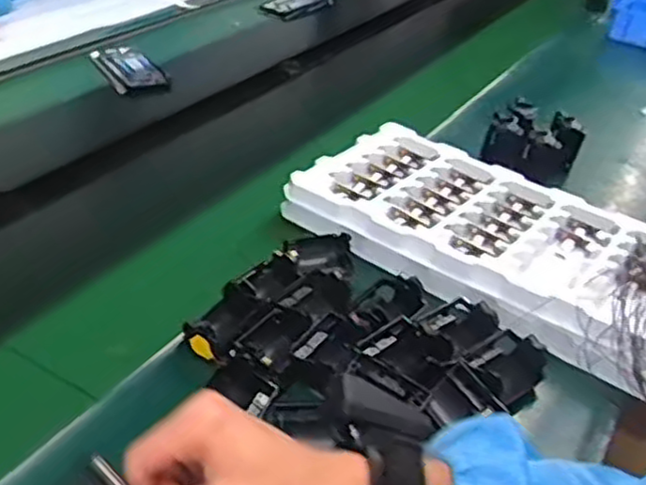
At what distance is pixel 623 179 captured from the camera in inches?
38.62

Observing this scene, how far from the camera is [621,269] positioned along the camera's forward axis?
29.64 inches

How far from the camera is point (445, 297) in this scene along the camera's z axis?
745 millimetres

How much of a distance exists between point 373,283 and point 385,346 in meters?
0.10

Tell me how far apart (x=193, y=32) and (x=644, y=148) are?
900 millimetres

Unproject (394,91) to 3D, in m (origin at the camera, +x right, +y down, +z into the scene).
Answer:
(0.148, -0.311, 1.517)

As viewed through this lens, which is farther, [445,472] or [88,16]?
[88,16]

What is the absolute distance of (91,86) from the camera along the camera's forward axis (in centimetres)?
115.8

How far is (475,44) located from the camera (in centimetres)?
150.7

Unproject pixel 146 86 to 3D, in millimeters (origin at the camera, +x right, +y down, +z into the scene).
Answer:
(-287, -252, 1168)

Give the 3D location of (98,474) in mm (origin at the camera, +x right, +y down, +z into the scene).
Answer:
(-119, 123, 380)

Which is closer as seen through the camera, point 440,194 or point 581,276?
point 581,276

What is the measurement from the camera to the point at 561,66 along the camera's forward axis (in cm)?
136.1

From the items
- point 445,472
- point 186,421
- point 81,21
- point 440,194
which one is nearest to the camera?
point 186,421

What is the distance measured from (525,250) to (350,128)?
2.369ft

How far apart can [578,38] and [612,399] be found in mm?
946

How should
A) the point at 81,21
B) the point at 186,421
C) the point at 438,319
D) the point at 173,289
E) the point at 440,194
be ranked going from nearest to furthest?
the point at 186,421
the point at 438,319
the point at 173,289
the point at 440,194
the point at 81,21

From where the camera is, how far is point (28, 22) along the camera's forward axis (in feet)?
4.58

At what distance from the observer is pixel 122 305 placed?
78.8 centimetres

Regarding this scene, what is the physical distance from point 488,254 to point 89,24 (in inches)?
40.74

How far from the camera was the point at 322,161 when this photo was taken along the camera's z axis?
0.87 metres

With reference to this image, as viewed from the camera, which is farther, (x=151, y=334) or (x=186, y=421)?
(x=151, y=334)

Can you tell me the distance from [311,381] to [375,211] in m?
0.23
